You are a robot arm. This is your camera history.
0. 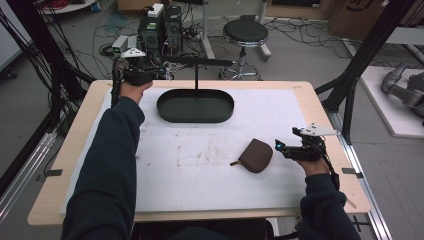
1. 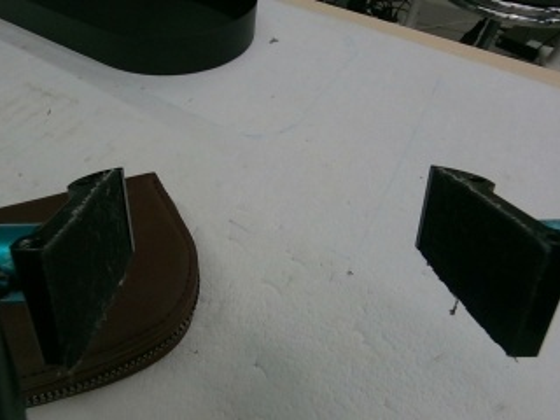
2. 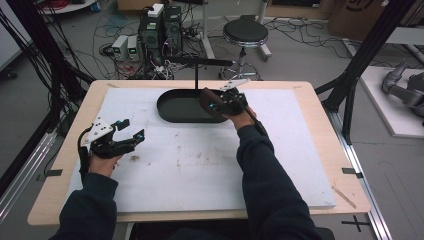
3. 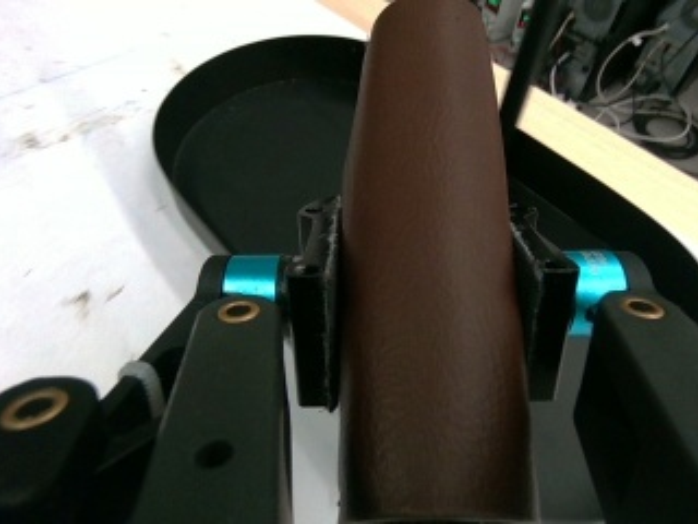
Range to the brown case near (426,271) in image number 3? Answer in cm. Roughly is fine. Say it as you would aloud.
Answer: Eight centimetres
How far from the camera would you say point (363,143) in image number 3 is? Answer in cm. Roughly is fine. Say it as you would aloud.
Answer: Ten centimetres
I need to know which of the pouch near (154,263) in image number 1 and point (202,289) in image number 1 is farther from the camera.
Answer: Point (202,289) in image number 1
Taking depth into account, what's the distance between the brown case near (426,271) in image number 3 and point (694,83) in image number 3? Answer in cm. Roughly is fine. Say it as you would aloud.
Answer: One hundred seventy-four centimetres
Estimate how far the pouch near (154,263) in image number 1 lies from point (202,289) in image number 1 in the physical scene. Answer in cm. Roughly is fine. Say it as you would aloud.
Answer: Three centimetres
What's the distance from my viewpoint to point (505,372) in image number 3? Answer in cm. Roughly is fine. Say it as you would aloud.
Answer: Eight centimetres
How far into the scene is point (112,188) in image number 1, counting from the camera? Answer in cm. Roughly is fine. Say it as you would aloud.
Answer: Nine centimetres
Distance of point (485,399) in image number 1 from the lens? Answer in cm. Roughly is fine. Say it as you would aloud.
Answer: Sixteen centimetres
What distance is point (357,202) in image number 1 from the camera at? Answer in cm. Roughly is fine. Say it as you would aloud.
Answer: Twenty-two centimetres
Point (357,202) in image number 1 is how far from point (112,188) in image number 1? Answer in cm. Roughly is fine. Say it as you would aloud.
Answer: Fifteen centimetres
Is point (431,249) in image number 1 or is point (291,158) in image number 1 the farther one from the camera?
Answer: Point (291,158) in image number 1
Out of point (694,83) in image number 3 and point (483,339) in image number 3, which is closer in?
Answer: Point (483,339) in image number 3
